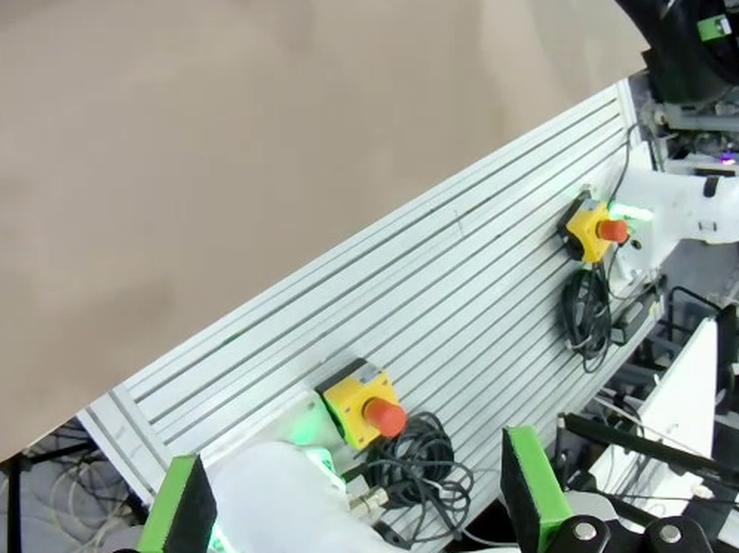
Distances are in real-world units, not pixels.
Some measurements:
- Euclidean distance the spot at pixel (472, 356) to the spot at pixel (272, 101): 0.521 metres
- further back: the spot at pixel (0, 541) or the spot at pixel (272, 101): the spot at pixel (0, 541)
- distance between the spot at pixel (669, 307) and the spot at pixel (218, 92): 2.916 metres
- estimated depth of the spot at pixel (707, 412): 1.245 metres
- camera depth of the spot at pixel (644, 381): 2.200 metres
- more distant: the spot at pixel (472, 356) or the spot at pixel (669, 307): the spot at pixel (669, 307)
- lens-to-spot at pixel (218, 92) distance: 0.383 metres
